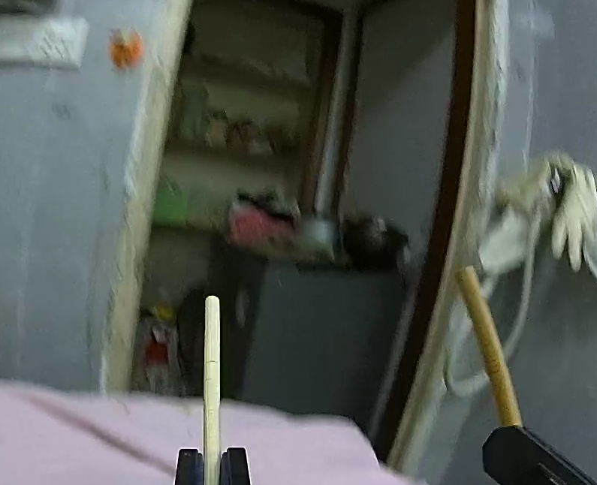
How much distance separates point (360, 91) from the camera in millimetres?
2020

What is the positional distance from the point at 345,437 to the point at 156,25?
728 millimetres

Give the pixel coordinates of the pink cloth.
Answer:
(68, 462)

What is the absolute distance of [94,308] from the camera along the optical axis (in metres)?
0.746

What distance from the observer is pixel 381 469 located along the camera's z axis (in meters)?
0.453

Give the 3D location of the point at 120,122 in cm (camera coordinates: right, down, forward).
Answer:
(-29.1, -21.6, 73.3)

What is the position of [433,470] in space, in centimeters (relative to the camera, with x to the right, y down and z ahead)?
(37.4, 55.9, 105.4)

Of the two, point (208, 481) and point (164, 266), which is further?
point (164, 266)

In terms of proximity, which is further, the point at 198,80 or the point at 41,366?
the point at 198,80

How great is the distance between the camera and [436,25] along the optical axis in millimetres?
1489

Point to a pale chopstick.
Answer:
(212,379)

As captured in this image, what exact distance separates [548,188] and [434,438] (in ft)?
2.130

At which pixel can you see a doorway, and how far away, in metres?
(316,176), 2.153 metres

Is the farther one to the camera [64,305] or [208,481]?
[64,305]

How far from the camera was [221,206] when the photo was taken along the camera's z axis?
212.8 centimetres

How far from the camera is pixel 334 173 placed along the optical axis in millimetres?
2140

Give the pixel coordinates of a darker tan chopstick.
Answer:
[492, 349]

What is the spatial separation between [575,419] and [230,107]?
74.42 inches

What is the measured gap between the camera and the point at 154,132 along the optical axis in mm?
777

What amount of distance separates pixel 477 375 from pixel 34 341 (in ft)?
3.196

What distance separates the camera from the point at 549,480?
0.115 metres
